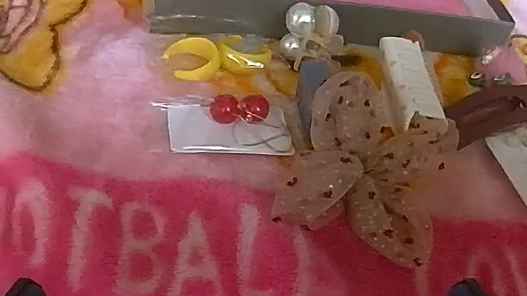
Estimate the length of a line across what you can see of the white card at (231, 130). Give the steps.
Physical size: about 6.8 cm
Endpoints: (168, 128), (287, 132)
Size in the image = sqrt((287 - 168)^2 + (132 - 128)^2) = 119 px
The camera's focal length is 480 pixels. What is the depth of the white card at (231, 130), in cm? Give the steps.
Depth = focal length * physical size / size in the image = 480 * 6.8 / 119 = 27.4 cm
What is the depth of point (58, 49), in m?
0.32
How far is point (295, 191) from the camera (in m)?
0.24
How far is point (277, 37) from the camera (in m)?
0.35
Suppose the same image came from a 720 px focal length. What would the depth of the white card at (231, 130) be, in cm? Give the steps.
Depth = focal length * physical size / size in the image = 720 * 6.8 / 119 = 41.1 cm
